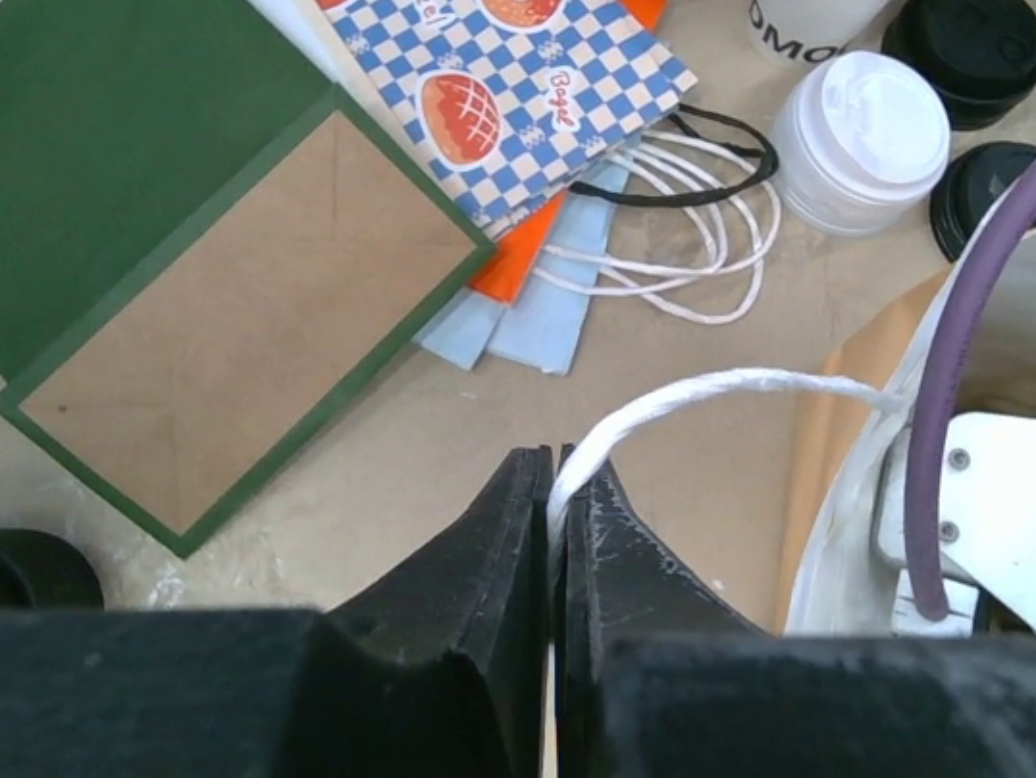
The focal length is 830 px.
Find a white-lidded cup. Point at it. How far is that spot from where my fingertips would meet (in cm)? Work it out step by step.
Where the fingertips would meet: at (562, 464), depth ≈ 14.8 cm
White-lidded cup: at (861, 124), depth ≈ 43.0 cm
Ahead = object depth - fingertip depth = 43.0 - 14.8 = 28.2 cm
Right of the fingertips ≈ 14.1 cm
Down from the fingertips ≈ -12.9 cm
Total distance = √(ahead² + right² + down²) = √(28.2² + 14.1² + (-12.9)²) = 34.1 cm
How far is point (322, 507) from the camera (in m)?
0.40
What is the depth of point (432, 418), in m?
0.42
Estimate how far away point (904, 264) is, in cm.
46.8
